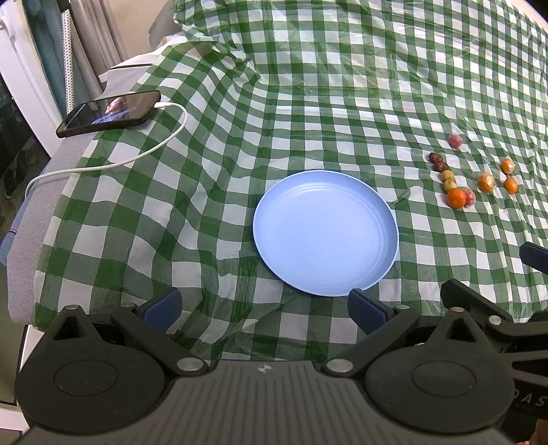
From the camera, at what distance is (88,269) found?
7.20 inches

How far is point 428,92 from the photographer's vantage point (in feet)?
1.58

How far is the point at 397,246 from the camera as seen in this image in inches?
11.98

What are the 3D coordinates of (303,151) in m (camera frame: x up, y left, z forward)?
(0.140, -0.068, 0.447)

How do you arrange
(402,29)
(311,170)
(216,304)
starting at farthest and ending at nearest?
(402,29), (311,170), (216,304)

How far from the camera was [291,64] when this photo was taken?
20.27 inches

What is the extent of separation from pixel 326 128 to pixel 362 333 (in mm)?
389

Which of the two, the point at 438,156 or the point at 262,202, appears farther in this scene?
the point at 438,156

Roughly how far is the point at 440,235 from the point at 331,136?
0.28 m

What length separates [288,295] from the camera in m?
0.30

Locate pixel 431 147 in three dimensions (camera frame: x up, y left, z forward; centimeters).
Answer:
(17.4, -35.2, 44.3)

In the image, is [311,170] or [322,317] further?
[311,170]

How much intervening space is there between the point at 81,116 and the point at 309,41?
1.684 feet

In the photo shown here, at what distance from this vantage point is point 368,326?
11.1cm

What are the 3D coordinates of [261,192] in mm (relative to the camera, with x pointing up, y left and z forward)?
(55, 8, 393)

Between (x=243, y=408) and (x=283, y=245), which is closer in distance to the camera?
(x=243, y=408)

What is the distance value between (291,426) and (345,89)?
643 mm

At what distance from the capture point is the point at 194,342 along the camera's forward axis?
25.6 centimetres

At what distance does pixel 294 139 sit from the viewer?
0.47 metres

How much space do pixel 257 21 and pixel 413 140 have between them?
0.45m

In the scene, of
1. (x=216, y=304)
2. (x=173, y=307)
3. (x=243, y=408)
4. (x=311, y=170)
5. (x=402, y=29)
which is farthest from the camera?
(x=402, y=29)

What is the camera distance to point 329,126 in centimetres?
48.5

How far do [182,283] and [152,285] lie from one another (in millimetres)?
38
